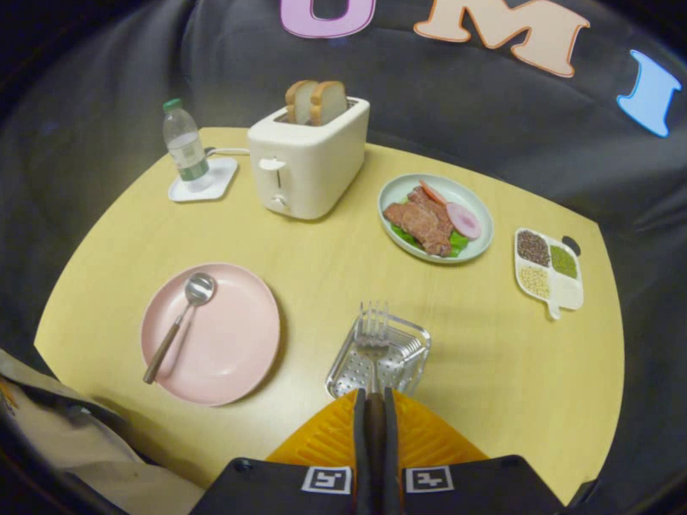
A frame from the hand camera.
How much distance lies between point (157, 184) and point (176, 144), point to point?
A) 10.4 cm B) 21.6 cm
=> B) 21.6 cm
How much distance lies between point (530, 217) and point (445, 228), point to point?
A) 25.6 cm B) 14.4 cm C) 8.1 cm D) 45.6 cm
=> A) 25.6 cm
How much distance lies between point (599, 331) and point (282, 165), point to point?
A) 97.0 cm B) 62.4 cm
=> B) 62.4 cm
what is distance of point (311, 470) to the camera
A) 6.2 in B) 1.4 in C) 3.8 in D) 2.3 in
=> D) 2.3 in
